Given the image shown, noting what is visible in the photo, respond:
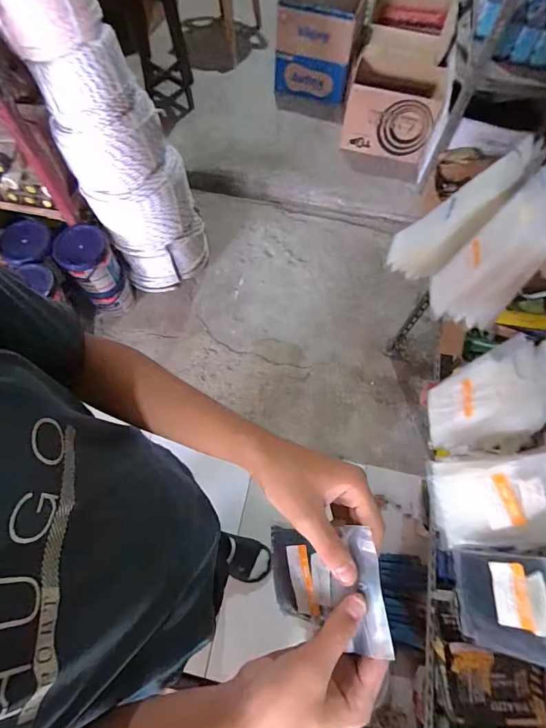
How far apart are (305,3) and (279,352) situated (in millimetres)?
1690

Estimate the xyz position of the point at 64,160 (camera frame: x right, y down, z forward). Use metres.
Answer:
(-0.665, -0.650, 1.225)

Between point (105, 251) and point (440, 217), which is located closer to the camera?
point (440, 217)

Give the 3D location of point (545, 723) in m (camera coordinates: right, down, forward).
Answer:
(0.478, 0.630, 0.698)

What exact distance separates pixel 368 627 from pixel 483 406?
368mm

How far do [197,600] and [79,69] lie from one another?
122.6cm

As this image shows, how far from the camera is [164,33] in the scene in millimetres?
2205

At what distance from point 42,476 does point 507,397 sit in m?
0.543

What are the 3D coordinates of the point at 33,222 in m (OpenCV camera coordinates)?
(-0.868, -0.515, 1.390)

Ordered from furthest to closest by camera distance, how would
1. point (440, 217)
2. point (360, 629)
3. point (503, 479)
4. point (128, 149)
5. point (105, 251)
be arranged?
1. point (105, 251)
2. point (128, 149)
3. point (440, 217)
4. point (503, 479)
5. point (360, 629)

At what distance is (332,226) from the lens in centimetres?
188.1

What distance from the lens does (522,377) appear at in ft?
1.691

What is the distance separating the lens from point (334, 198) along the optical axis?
1930 millimetres

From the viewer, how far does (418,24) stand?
2034 mm

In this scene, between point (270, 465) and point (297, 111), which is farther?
point (297, 111)

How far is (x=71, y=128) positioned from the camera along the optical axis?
111.0 centimetres

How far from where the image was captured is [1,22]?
0.901 metres

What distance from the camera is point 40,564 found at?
235 millimetres

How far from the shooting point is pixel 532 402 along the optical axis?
1.623 ft

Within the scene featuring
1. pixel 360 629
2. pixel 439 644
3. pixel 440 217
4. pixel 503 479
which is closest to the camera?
pixel 360 629

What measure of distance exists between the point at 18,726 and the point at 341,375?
1.411 meters

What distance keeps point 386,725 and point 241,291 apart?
1.536 metres
